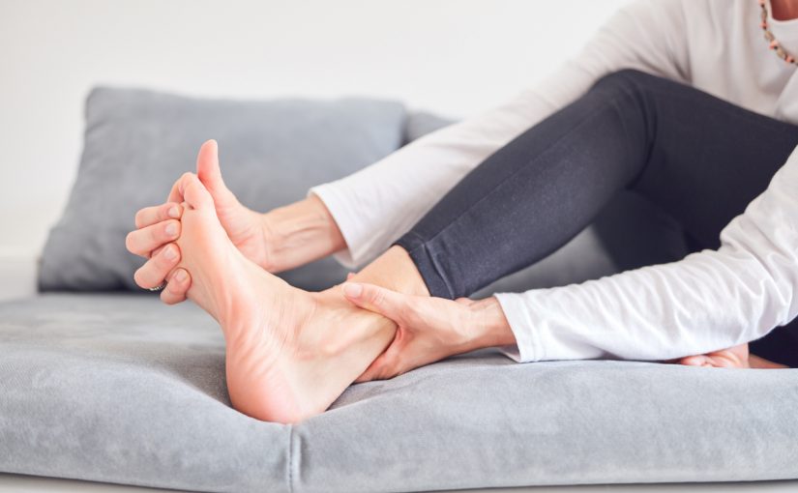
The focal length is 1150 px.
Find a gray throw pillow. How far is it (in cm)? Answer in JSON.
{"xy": [172, 146], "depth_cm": 144.4}
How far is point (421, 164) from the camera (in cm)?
116.4
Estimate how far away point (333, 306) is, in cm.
99.2
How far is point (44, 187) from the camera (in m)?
1.850
